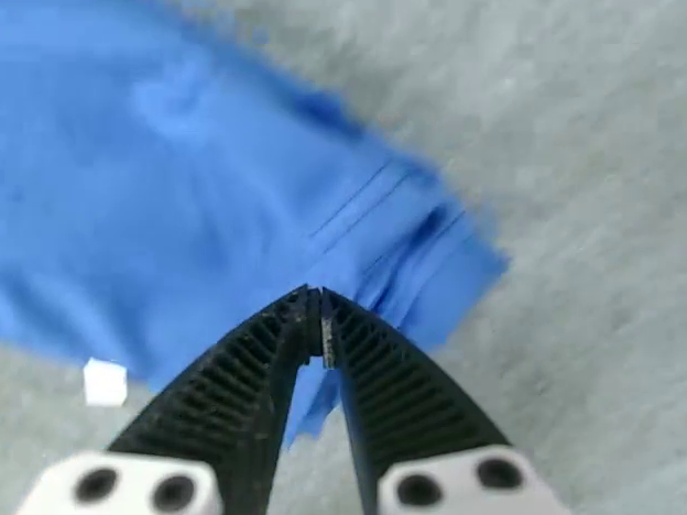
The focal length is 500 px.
the depth at pixel 28,154?
180 mm.
How far away does pixel 479,427 sit from the point where this was shot?
87 mm.
what is distance of pixel 503,379 to the camera
217 mm.
what depth is pixel 654,67 at
162 mm.
